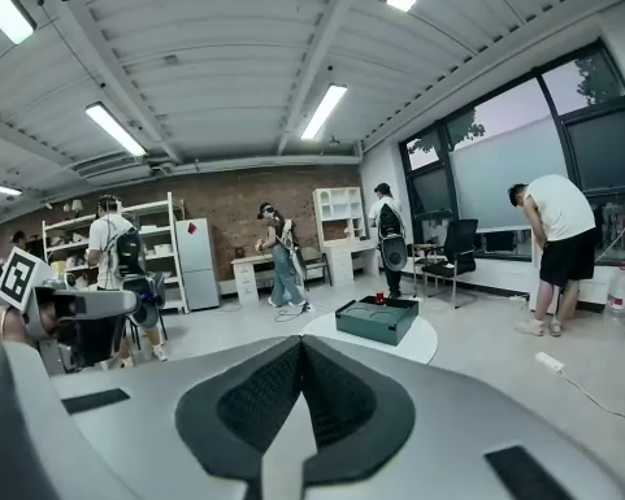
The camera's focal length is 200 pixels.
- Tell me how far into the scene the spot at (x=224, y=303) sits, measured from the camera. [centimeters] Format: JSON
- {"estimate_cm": 335.7}
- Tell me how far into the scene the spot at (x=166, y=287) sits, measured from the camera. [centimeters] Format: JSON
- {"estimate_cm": 326.3}
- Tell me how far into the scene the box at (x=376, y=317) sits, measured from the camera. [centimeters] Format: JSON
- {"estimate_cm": 68.8}
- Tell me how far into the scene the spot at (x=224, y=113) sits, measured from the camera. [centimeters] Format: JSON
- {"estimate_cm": 236.6}
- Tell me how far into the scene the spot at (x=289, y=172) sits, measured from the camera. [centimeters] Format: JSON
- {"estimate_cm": 406.8}
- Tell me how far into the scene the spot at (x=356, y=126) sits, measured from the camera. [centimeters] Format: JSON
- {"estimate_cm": 336.5}
